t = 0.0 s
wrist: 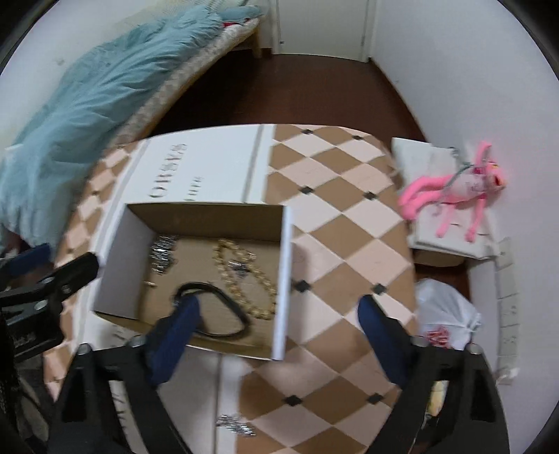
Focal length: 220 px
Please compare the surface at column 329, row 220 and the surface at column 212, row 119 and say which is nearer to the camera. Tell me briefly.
The surface at column 329, row 220 is closer.
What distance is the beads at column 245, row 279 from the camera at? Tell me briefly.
The beads at column 245, row 279 sits about 219 millimetres away.
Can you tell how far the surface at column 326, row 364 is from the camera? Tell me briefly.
Depth: 181 millimetres.
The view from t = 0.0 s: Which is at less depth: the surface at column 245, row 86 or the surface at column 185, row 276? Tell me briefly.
The surface at column 185, row 276 is nearer the lens.
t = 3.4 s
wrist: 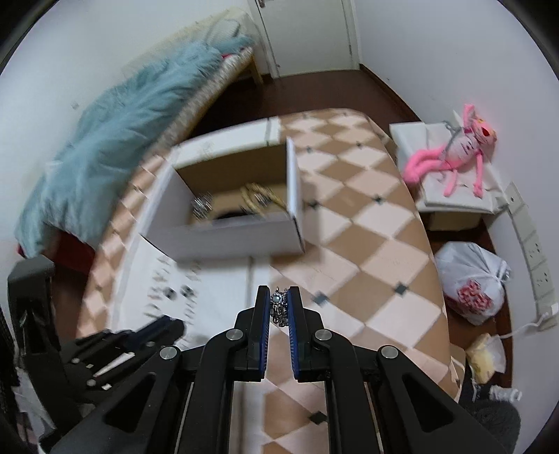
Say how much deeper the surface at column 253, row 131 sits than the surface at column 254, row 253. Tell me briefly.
Just about 162 millimetres.
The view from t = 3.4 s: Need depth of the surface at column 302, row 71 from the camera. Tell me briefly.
Its depth is about 1739 millimetres.
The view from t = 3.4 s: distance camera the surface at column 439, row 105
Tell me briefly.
Close to 634 millimetres.
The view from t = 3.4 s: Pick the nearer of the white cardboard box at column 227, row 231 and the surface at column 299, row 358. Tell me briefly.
The surface at column 299, row 358 is closer to the camera.
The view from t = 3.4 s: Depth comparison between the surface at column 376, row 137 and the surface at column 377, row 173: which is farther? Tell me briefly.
Probably the surface at column 376, row 137.
